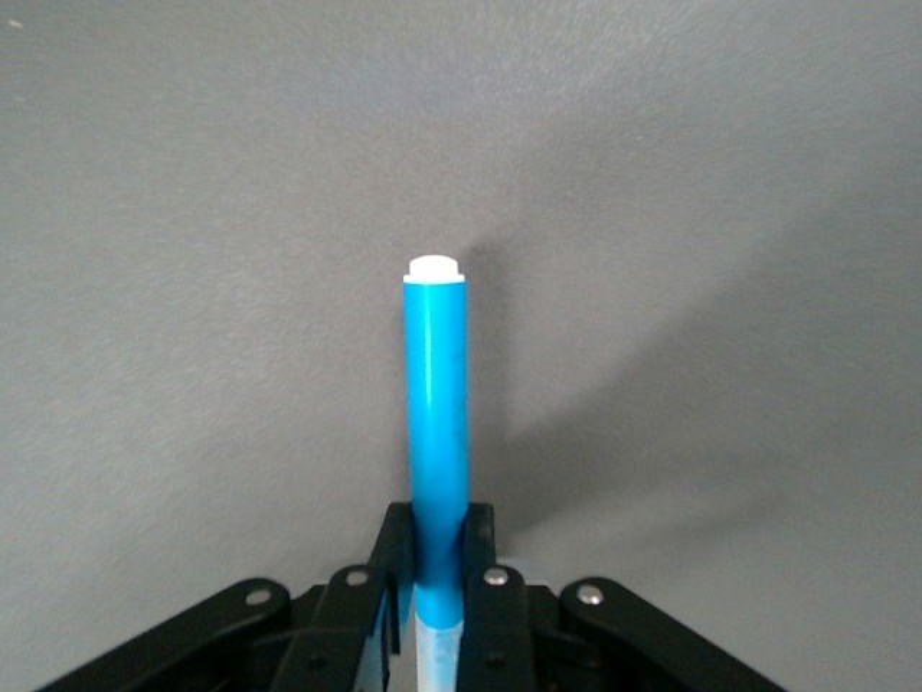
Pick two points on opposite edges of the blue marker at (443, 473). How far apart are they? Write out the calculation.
True size ≈ 1.5 cm
Edge pixels: (410, 473), (469, 473)
Size in pixels = 469 − 410 = 59 px
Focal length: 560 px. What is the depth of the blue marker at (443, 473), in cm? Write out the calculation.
Depth = focal length × true size / size in pixels = 560 × 1.5 / 59 = 14.2 cm
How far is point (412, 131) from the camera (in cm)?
15.7
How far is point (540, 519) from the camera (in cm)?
17.5
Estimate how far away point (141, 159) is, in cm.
15.9
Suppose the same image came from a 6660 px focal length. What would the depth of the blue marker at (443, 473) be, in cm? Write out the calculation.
Depth = focal length × true size / size in pixels = 6660 × 1.5 / 59 = 169.3 cm
